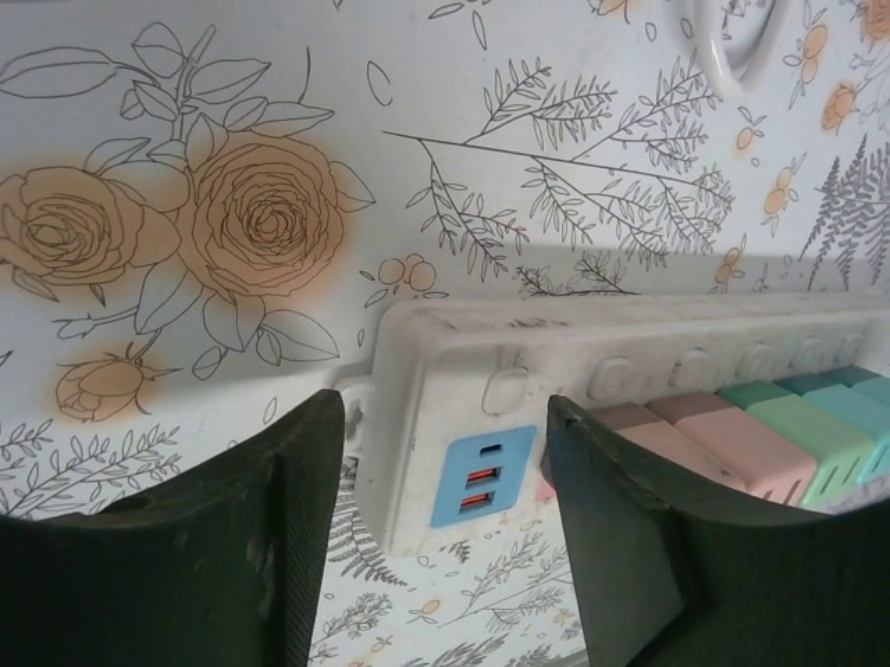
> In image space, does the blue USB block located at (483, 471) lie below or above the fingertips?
below
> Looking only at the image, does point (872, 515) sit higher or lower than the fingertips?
lower
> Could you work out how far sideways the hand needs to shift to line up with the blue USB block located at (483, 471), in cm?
1.2 centimeters to the right
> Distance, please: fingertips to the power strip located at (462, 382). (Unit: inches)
0.3 inches
